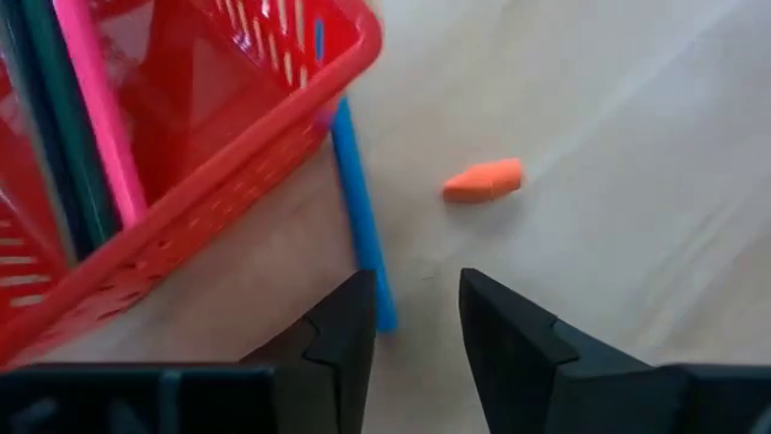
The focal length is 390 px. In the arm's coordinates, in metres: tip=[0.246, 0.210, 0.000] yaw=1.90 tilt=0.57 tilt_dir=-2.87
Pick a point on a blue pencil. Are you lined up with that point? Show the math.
Blue pencil: at (359, 216)
Going straight down, the gripper lands at: (417, 290)
Error right in the image: about -0.018 m
Error up in the image: about 0.023 m
Image right, in the arm's axes = (cos(yaw), sin(yaw)) = (cos(1.90), sin(1.90)) = (-0.323, 0.946)
Image up, in the arm's axes = (-sin(yaw), cos(yaw)) = (-0.946, -0.323)
Move = error right * image right + error up * image up = -0.018 * (-0.323, 0.946) + 0.023 * (-0.946, -0.323) = (-0.016, -0.024) m
Target = tip + move = (0.246, 0.210) + (-0.016, -0.024) = (0.230, 0.186) m
Distance to move = sqrt((-0.016)^2 + (-0.024)^2) = 0.029 m
Lined up (within 0.02 m)? 0.029 >= 0.02, so no
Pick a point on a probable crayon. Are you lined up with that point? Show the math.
Probable crayon: at (483, 181)
Going straight down, the gripper lands at: (417, 290)
Error right in the image: about 0.021 m
Error up in the image: about 0.035 m
Image right, in the arm's axes = (cos(yaw), sin(yaw)) = (cos(1.90), sin(1.90)) = (-0.323, 0.946)
Image up, in the arm's axes = (-sin(yaw), cos(yaw)) = (-0.946, -0.323)
Move = error right * image right + error up * image up = 0.021 * (-0.323, 0.946) + 0.035 * (-0.946, -0.323) = (-0.040, 0.009) m
Target = tip + move = (0.246, 0.210) + (-0.040, 0.009) = (0.206, 0.219) m
Distance to move = sqrt((-0.040)^2 + 0.009^2) = 0.041 m
Lined up (within 0.02 m)? 0.041 >= 0.02, so no
